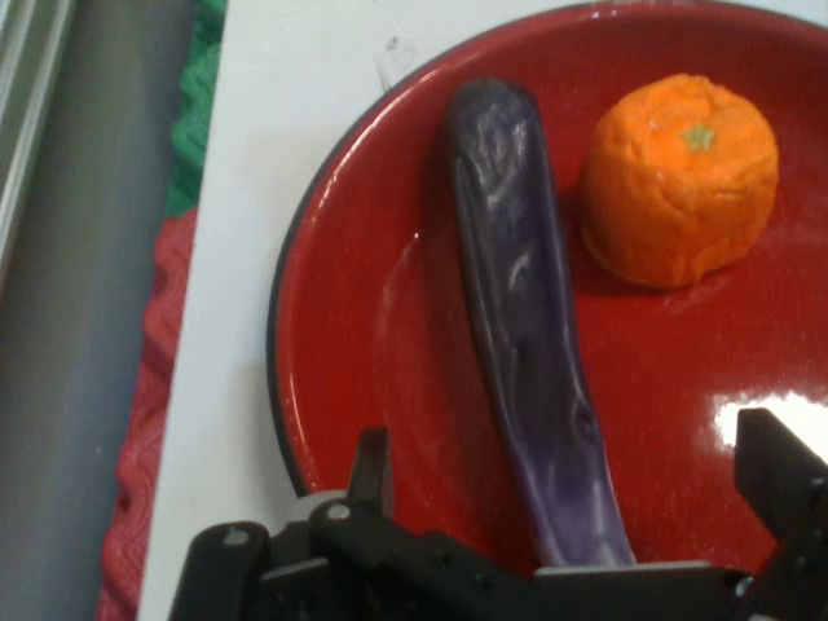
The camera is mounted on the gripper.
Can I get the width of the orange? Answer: 6.0 cm
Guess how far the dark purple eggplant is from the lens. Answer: 24.0 cm
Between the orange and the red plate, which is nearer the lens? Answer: the orange
